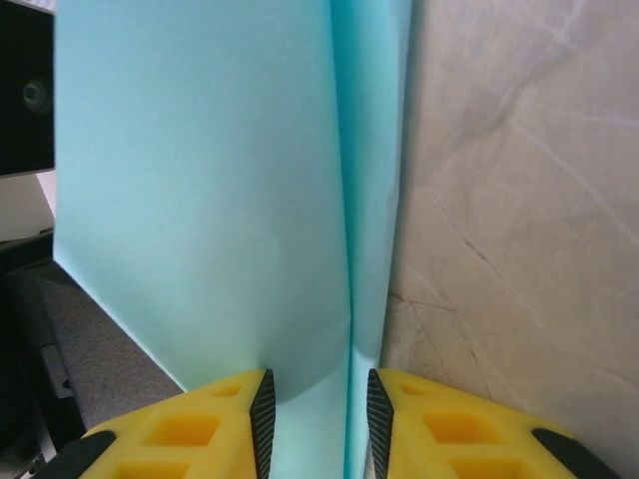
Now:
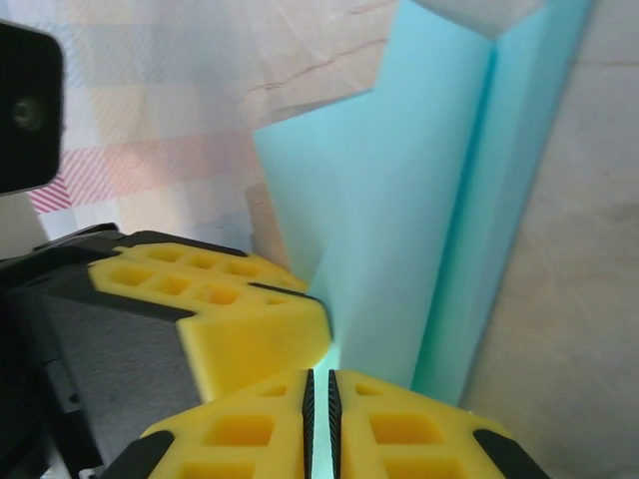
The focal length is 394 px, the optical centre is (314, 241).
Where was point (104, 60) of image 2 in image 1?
out of view
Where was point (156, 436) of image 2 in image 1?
on the gripper
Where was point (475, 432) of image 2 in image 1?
on the gripper
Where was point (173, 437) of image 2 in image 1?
on the gripper
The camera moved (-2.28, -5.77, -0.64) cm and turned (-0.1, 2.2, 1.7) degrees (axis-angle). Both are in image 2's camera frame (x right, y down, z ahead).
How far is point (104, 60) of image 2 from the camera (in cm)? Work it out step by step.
Match in image 1: out of view, so can't triangulate
Depth ≈ 21.8 cm
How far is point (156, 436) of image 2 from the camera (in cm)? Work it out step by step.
Match in image 1: it moves with the camera, so can't triangulate
Depth ≈ 6.2 cm
